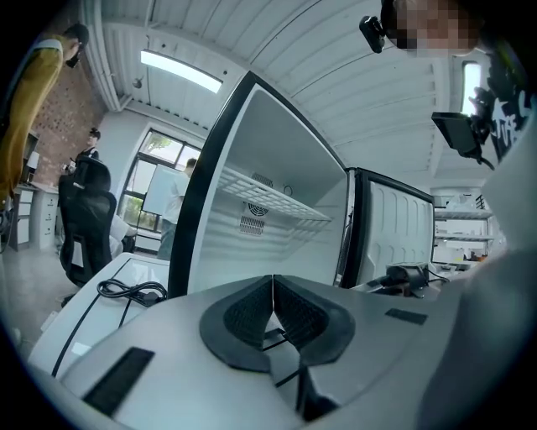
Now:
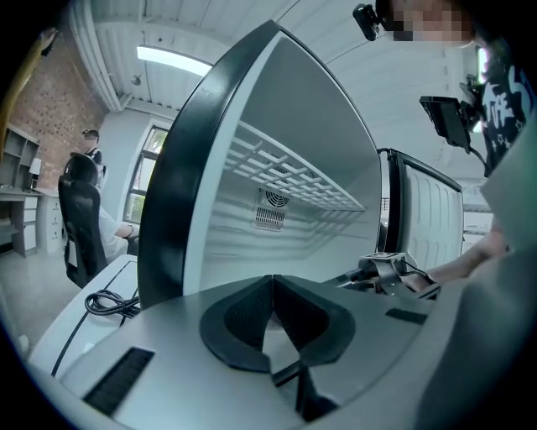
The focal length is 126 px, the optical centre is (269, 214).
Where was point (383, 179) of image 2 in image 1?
[349, 193]
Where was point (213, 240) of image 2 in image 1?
[206, 242]
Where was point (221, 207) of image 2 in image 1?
[213, 215]
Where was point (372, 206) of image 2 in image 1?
[337, 216]
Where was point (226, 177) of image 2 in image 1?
[217, 193]
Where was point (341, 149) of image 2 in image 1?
[311, 170]
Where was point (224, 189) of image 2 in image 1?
[215, 202]
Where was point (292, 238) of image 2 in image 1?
[271, 242]
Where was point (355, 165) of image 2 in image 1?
[325, 182]
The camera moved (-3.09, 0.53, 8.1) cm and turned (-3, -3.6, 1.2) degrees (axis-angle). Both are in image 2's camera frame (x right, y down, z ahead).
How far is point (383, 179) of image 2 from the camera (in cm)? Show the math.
Match in image 1: (349, 193)
Lens distortion: too large to triangulate
Estimated depth: about 26.7 cm
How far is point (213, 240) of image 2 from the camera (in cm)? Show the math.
Match in image 1: (206, 242)
Lens distortion: small
Corrected for the turn = (206, 242) rotated by (3, 3.6, -1.2) degrees = (217, 236)
Shift in x = 217 - 213 = 4 px, too small to triangulate
Estimated depth: about 24.9 cm
